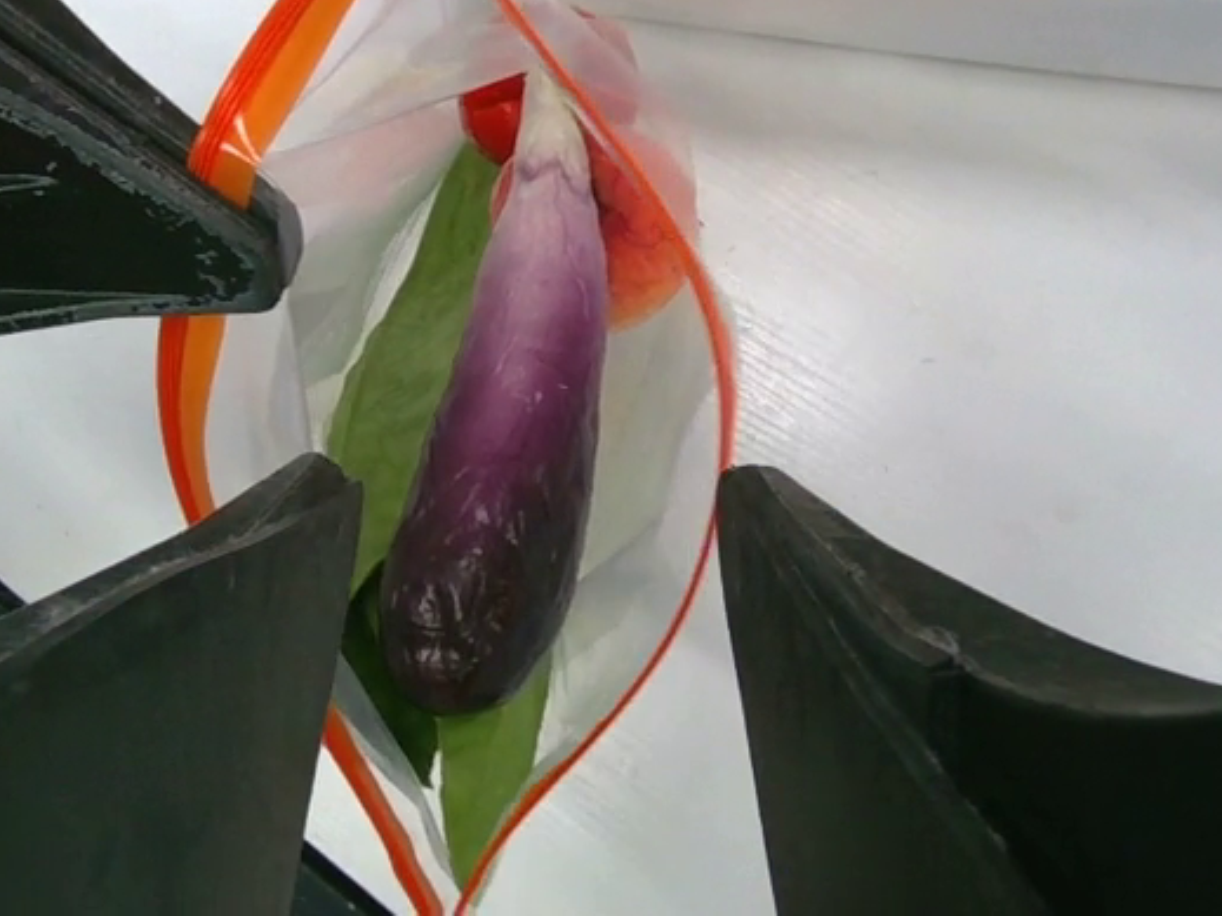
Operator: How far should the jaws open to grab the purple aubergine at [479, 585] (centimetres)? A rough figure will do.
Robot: Probably around 4 centimetres.
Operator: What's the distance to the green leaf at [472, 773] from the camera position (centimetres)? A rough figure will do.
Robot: Approximately 22 centimetres.
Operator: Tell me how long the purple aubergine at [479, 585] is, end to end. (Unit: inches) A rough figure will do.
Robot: around 5 inches
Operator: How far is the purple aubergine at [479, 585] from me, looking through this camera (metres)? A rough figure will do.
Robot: Looks like 0.21 metres.
